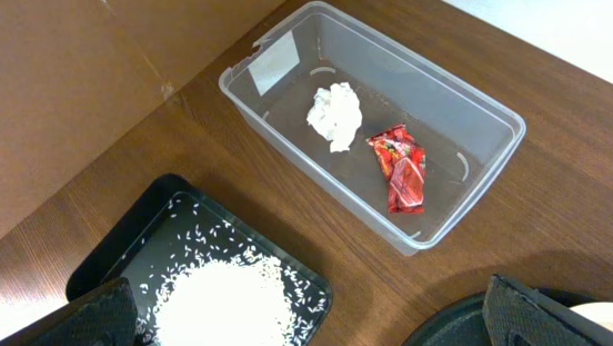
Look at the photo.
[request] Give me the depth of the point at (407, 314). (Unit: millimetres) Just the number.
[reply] 394
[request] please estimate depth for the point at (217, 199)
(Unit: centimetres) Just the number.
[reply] 48.3
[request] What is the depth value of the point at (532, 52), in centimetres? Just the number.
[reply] 51.9
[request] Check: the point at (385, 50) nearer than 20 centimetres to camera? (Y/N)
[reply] N.
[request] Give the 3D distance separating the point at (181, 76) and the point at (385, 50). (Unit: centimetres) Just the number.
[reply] 31.2
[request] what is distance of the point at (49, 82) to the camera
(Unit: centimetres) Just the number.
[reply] 42.0
